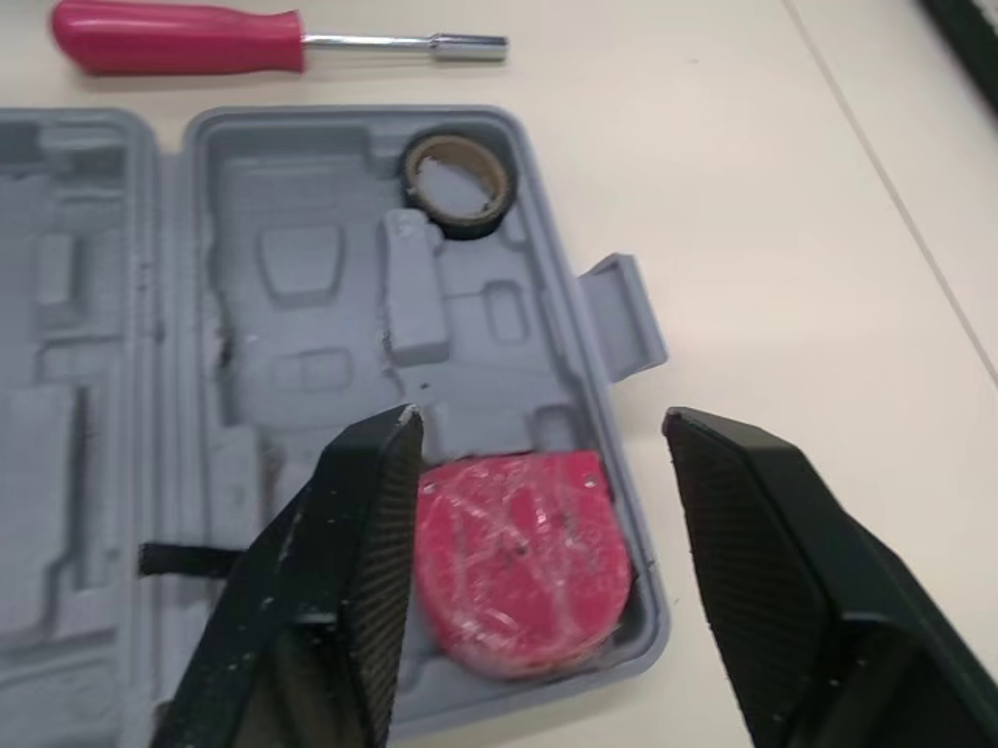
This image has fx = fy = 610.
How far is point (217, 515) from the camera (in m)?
0.159
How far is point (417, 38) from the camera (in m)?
0.261
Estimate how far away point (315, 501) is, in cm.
7.0
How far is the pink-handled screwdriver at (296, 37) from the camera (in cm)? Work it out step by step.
Actual size ≈ 17.1 cm
Edge pixels: (55, 37), (506, 37)
Apparent size = 506 - 55 = 451 px
Distance = focal length * actual size / apparent size = 610 * 17.1 / 451 = 23.1 cm
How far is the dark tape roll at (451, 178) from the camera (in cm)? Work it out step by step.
Actual size ≈ 4.6 cm
Edge pixels: (409, 143), (501, 220)
Apparent size = sqrt((501 - 409)^2 + (220 - 143)^2) = 120 px
Distance = focal length * actual size / apparent size = 610 * 4.6 / 120 = 23.4 cm
